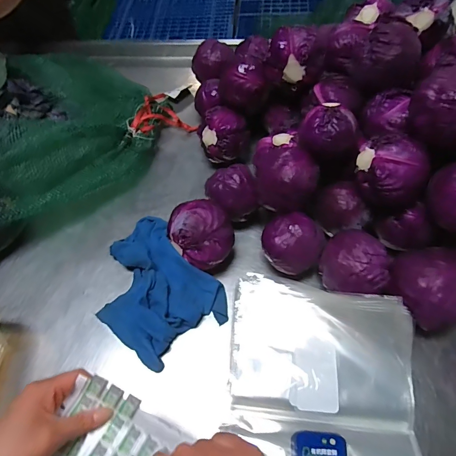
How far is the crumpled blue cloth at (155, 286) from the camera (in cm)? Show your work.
Endpoints: (137, 222), (227, 321)
Real size ≈ 23.1 cm
Apparent size = √((227 - 137)² + (321 - 222)²) = 134 px
Focal length ≈ 350 px
Distance = focal length · real size / apparent size = 350 · 23.1 / 134 = 60.3 cm
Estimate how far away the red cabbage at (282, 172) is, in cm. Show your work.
Endpoints: (286, 132), (286, 212)
Real size ≈ 13.5 cm
Apparent size = 212 - 132 = 80 px
Distance = focal length · real size / apparent size = 350 · 13.5 / 80 = 59.1 cm
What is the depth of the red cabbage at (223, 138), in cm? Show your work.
Endpoints: (223, 106), (223, 164)
Real size ≈ 12.6 cm
Apparent size = 164 - 106 = 58 px
Distance = focal length · real size / apparent size = 350 · 12.6 / 58 = 76.0 cm
